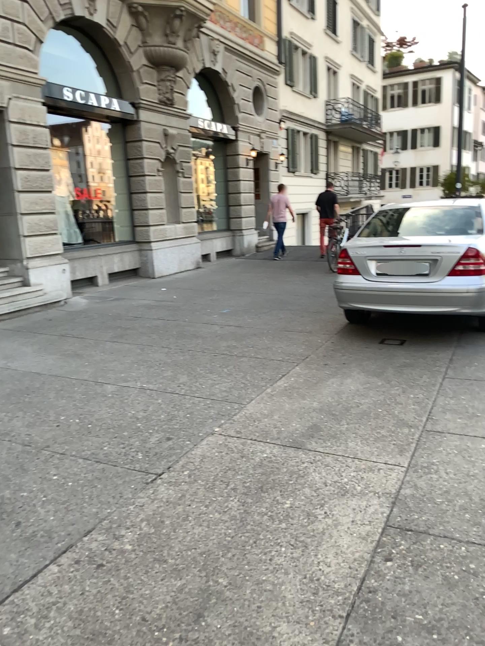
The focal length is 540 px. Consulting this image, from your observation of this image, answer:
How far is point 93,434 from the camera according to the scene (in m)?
3.54

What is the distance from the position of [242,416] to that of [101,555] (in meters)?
1.59

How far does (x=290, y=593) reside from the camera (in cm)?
205

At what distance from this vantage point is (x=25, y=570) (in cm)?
224

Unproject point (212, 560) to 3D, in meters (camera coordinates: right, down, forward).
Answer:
(-0.13, 1.01, 2.26)

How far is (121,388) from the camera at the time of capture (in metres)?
4.36

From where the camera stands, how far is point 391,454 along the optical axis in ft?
10.1

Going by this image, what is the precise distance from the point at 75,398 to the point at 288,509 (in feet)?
7.24

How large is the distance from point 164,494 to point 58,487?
1.96 feet

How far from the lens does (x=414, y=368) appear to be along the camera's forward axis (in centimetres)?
459

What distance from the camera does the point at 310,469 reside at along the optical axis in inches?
117

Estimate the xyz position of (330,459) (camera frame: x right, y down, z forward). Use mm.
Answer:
(500, 791, 3068)

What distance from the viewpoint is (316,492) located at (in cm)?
273

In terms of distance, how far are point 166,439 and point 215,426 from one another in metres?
0.35

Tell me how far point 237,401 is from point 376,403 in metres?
1.02

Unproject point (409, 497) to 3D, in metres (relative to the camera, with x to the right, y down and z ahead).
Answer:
(0.81, 0.86, 2.63)

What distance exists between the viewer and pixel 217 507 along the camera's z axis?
264 centimetres

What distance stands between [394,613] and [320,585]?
0.29m
